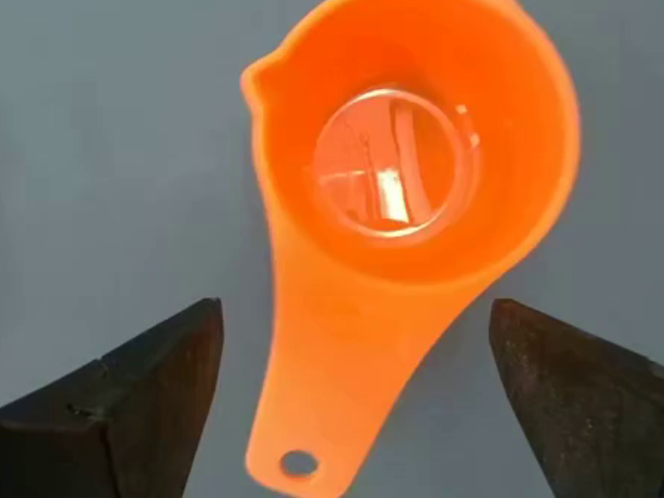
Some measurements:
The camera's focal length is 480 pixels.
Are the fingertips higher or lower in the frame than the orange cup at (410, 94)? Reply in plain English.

The fingertips are lower in the frame.

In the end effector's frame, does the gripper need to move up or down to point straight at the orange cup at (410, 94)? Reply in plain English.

For pointing at the orange cup at (410, 94), the required vertical shift in the gripper frame is up.

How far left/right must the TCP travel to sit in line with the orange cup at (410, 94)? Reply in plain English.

The TCP must translate sideways to align with the orange cup at (410, 94), by 2.1 centimetres right.

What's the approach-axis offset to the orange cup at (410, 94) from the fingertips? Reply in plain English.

To be level with the orange cup at (410, 94), the gripper must still advance 6.7 centimetres.

